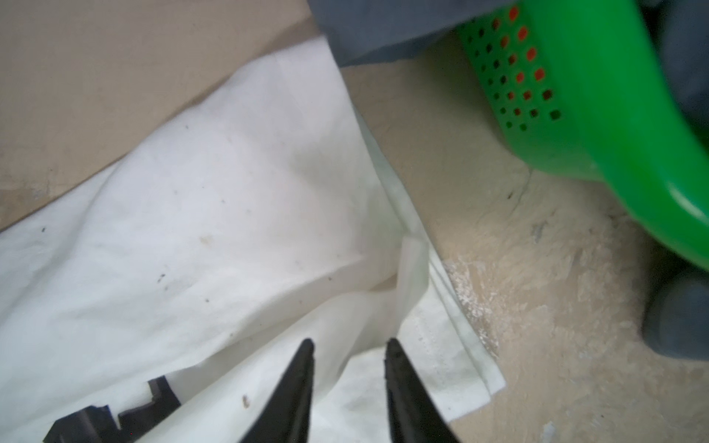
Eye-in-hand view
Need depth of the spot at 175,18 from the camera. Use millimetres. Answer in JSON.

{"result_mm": 149}

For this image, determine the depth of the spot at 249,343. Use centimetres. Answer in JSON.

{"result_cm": 15.7}

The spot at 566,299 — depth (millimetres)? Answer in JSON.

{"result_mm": 149}

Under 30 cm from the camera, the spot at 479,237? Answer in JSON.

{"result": true}

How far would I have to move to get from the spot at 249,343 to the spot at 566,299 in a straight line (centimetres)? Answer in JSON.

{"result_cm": 19.5}

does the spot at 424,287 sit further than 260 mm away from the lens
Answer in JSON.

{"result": false}

